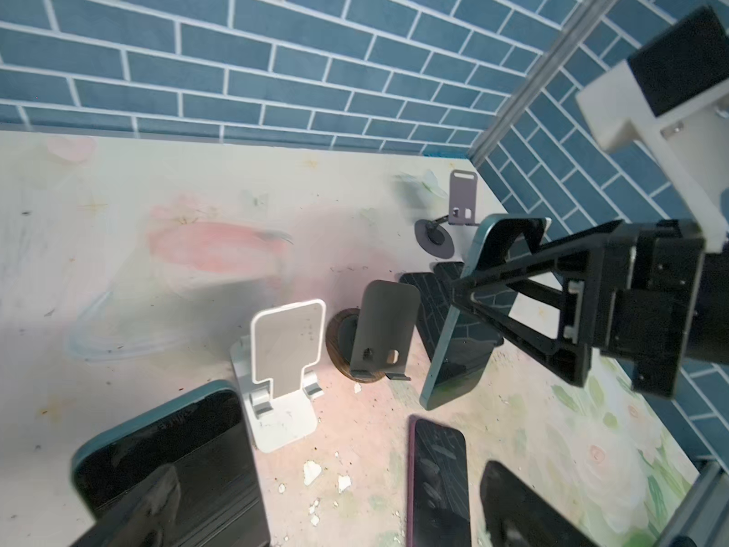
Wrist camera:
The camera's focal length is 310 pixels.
greater camera distance (the point at (x=115, y=16), the point at (x=424, y=30)) = The point at (x=424, y=30)
nearest to cam (the point at (x=482, y=22)|the point at (x=217, y=306)) = The point at (x=217, y=306)
the point at (x=644, y=170) depth estimate = 0.623 m
the point at (x=49, y=156) z distance from camera = 0.327 m
the point at (x=398, y=280) camera range = 0.472 m
the point at (x=115, y=16) → the point at (x=217, y=306) length = 0.324 m
Euclidean the point at (x=424, y=30)–the point at (x=482, y=22) = 0.110 m
